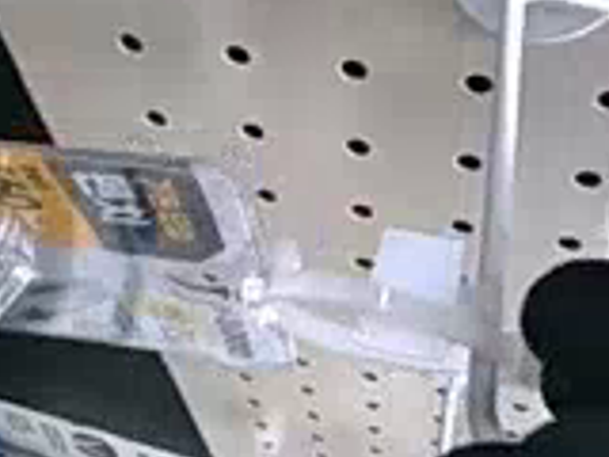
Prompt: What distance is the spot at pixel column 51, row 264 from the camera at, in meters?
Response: 0.13 m

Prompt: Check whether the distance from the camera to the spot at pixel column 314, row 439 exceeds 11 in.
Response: yes

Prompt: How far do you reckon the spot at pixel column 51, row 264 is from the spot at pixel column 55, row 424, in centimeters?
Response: 16 cm

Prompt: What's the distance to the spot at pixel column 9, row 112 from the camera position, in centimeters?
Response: 36 cm

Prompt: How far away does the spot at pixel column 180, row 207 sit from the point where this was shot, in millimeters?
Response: 110 mm

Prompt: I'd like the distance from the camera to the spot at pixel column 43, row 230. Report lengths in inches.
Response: 5 in

